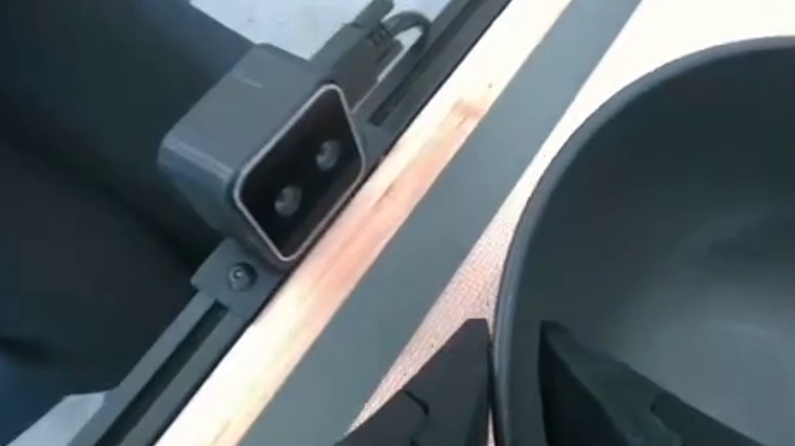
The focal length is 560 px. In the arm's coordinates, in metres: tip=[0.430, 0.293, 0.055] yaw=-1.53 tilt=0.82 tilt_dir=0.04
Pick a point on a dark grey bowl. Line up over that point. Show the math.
Dark grey bowl: pixel (761, 247)
Going straight down, the gripper lands at: (517, 345)
Gap right in the image ~ 0.062 m
Gap up in the image ~ 0.028 m
Image right, in the arm's axes = (cos(yaw), sin(yaw)) = (cos(-1.53), sin(-1.53)) = (0.041, -0.999)
Image up, in the arm's axes = (-sin(yaw), cos(yaw)) = (0.999, 0.041)
Move = gap right * image right + gap up * image up = 0.062 * (0.041, -0.999) + 0.028 * (0.999, 0.041) = (0.031, -0.061) m
Goal = tip + move = (0.430, 0.293) + (0.031, -0.061) = (0.461, 0.232) m
Length of the move = sqrt(0.031**2 + (-0.061)**2) = 0.068 m
Lined up to begin with (within 0.02 m)? 0.068 >= 0.02, so no
